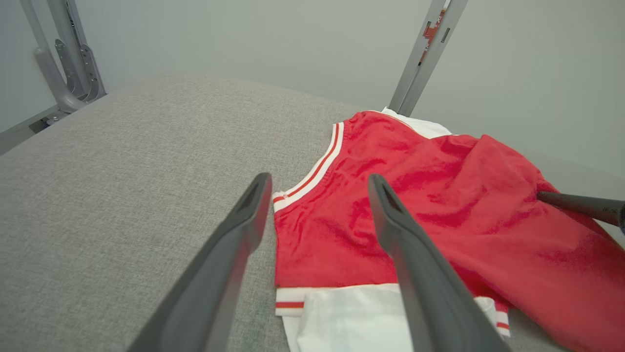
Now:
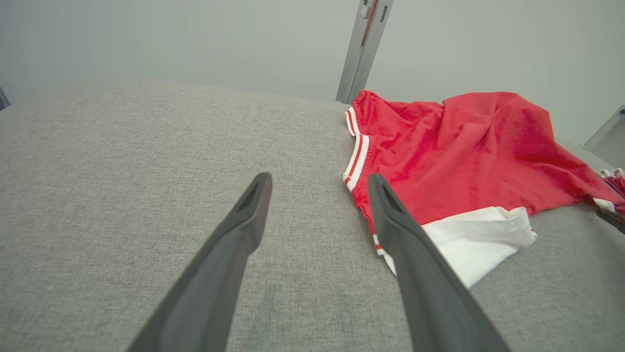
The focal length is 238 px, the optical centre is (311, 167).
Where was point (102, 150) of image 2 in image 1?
[207, 130]
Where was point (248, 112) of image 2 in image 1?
[319, 114]
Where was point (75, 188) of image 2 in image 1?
[191, 156]
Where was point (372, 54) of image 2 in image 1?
[428, 73]
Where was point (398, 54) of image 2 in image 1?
[454, 75]
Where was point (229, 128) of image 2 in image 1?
[304, 126]
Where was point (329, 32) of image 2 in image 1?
[389, 49]
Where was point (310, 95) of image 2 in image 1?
[361, 106]
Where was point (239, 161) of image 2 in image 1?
[315, 153]
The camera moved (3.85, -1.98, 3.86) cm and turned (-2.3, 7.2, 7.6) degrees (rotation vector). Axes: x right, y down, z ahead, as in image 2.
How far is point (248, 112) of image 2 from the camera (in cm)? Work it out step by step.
In image 1: (319, 114)
Lens distortion: small
Without the rotation = (319, 114) rotated by (2.3, -7.2, -7.6) degrees = (281, 105)
Parallax in x = 281 - 248 = 33 px
Pixels from centre = 281 - 311 = -30 px
Depth = (focal length × move right - pixels from centre × move ahead) / parallax = (238 × 3.85 - (-30) × 3.86) / 33 = (916.3 - (-115.8)) / 33 = 1032.1 / 33 = 31.3 cm
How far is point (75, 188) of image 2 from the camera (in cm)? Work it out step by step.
In image 1: (191, 156)
Lens distortion: too large to triangulate
Estimated depth ≈ 18.4 cm
